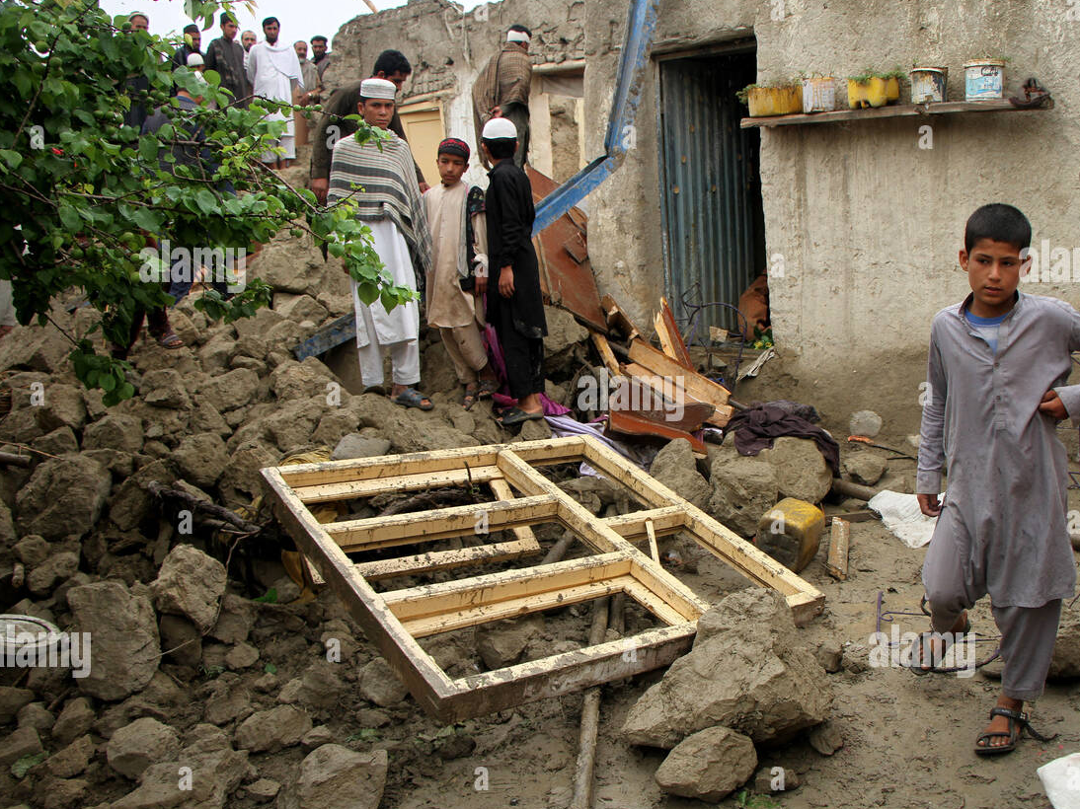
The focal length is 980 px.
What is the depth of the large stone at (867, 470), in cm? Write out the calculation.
Edges: (842, 467), (887, 467)
Physical size ≈ 28.7 cm
Size in the image = 887 - 842 = 45 px
Distance from the camera = focal length * physical size / size in the image = 980 * 28.7 / 45 = 625.0 cm
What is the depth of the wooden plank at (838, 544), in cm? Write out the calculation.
Edges: (840, 517), (837, 580)
Physical size ≈ 33.1 cm
Size in the image = sqrt((840 - 837)^2 + (580 - 517)^2) = 63 px
Distance from the camera = focal length * physical size / size in the image = 980 * 33.1 / 63 = 514.9 cm
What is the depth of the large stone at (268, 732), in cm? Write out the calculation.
Edges: (234, 740), (311, 720)
Physical size ≈ 30.7 cm
Size in the image = sqrt((311 - 234)^2 + (740 - 720)^2) = 80 px
Distance from the camera = focal length * physical size / size in the image = 980 * 30.7 / 80 = 376.1 cm
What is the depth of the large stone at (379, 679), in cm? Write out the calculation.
Edges: (366, 663), (396, 705)
Physical size ≈ 21.1 cm
Size in the image = sqrt((396 - 366)^2 + (705 - 663)^2) = 52 px
Distance from the camera = focal length * physical size / size in the image = 980 * 21.1 / 52 = 397.7 cm
